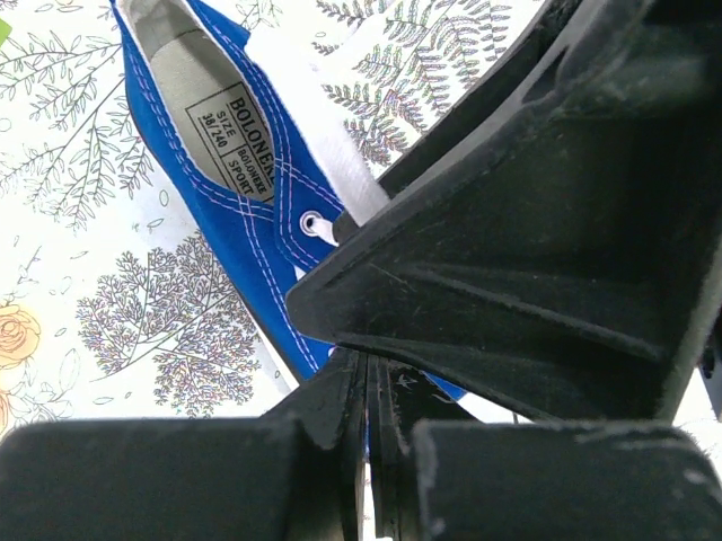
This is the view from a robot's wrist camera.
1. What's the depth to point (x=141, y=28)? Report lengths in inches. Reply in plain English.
The estimated depth of point (x=141, y=28) from the camera is 6.2 inches.
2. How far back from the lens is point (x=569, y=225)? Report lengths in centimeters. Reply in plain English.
The camera is separated from point (x=569, y=225) by 7.9 centimeters.
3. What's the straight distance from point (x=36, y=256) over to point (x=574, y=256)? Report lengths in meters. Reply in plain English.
Measured in 3D, the distance from point (x=36, y=256) to point (x=574, y=256) is 0.233 meters.
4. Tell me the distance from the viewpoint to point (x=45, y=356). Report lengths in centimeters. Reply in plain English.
The estimated depth of point (x=45, y=356) from the camera is 22.9 centimeters.
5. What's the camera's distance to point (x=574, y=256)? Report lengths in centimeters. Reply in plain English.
Along the camera's viewing axis, point (x=574, y=256) is 8.2 centimeters out.
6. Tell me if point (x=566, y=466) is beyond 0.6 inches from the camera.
Yes
